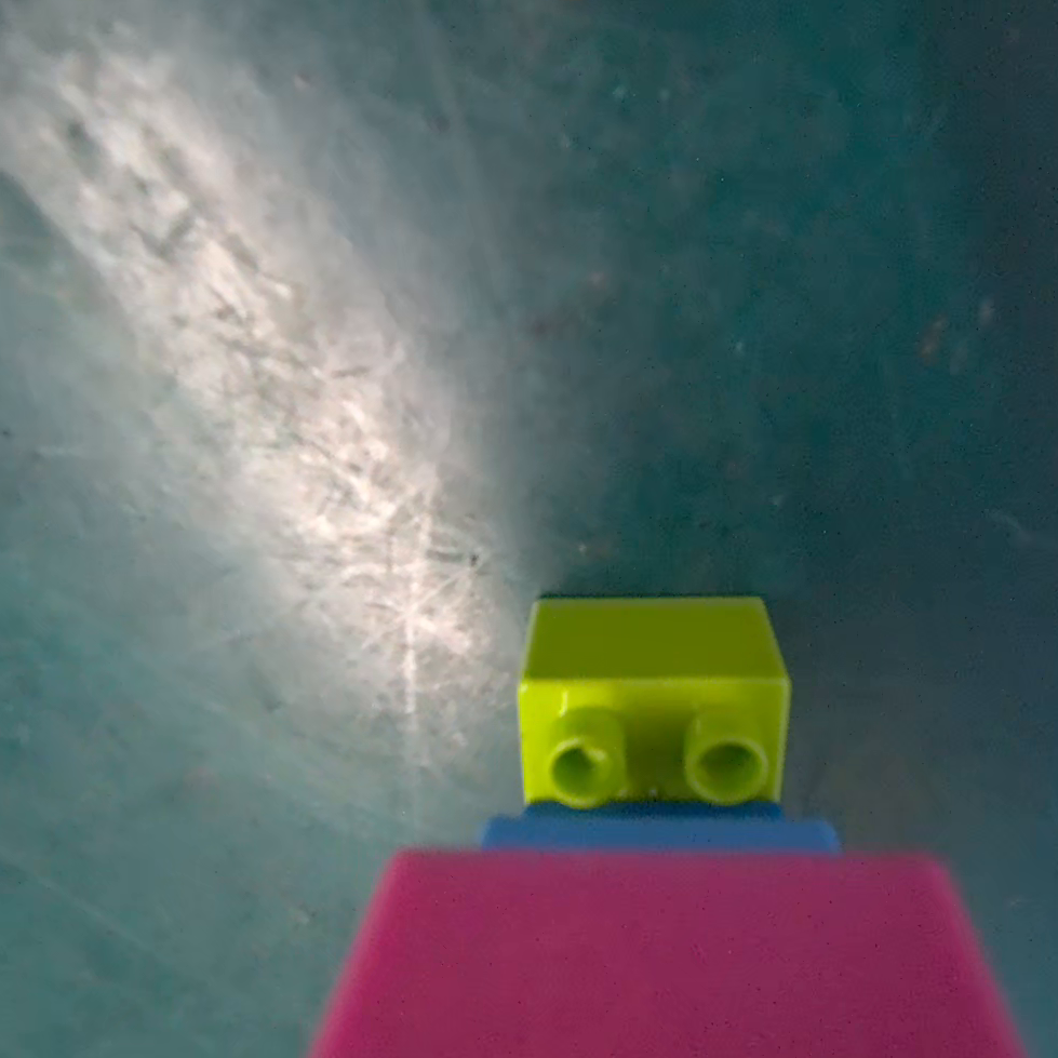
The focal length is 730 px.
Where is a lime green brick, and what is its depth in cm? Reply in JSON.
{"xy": [656, 682], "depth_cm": 8.3}
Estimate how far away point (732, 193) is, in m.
0.081
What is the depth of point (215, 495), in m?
0.092
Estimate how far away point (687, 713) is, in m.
0.084
